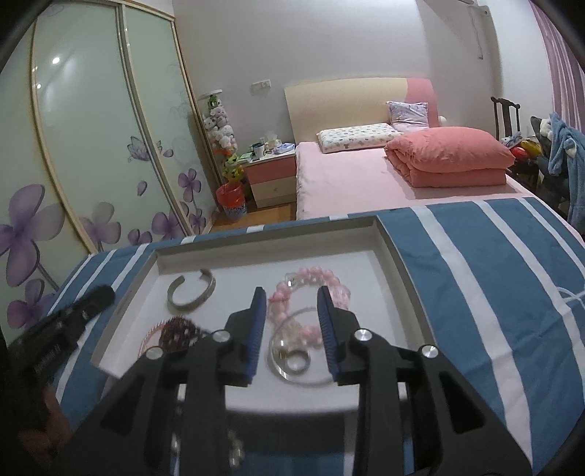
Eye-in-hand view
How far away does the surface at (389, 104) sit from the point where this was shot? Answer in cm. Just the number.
162.7
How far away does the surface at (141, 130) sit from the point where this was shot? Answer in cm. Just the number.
113.0
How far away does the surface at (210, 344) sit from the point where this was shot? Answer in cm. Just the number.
6.7
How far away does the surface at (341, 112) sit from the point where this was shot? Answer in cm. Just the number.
176.3
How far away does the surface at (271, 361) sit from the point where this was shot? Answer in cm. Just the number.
16.9
